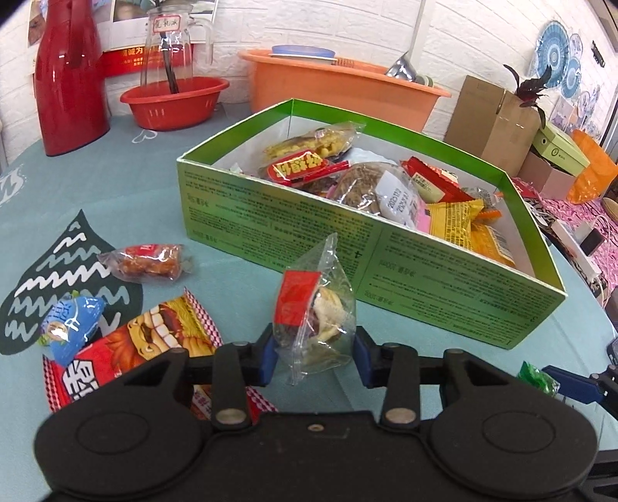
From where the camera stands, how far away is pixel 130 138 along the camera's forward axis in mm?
342

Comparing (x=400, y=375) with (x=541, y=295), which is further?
(x=541, y=295)

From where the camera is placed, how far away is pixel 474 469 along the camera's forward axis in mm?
39

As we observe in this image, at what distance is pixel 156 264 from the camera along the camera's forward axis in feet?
0.554

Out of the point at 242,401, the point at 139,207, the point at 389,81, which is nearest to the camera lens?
the point at 242,401

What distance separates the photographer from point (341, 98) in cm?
32.9

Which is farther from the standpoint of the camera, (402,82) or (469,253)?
(402,82)

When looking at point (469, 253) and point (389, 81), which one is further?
point (389, 81)

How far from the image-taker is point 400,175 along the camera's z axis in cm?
17.9

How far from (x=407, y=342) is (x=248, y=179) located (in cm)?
14.4

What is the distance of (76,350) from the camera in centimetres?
10.8

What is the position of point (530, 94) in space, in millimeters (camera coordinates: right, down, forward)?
(576, -459, 507)

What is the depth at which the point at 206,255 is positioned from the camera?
204 millimetres

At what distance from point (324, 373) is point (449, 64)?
2.613ft

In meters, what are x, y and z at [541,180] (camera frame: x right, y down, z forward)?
(0.718, -0.270, 0.680)

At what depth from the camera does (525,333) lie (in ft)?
0.551

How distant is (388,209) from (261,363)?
112mm

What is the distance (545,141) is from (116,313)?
105.7cm

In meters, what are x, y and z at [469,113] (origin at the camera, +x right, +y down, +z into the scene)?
(0.423, -0.418, 0.631)

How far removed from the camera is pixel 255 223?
0.584ft

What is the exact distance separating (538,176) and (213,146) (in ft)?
3.109

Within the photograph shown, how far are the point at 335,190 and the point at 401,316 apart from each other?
0.321ft

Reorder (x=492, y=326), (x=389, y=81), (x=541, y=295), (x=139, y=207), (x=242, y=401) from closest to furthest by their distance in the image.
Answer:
(x=242, y=401) < (x=541, y=295) < (x=492, y=326) < (x=139, y=207) < (x=389, y=81)
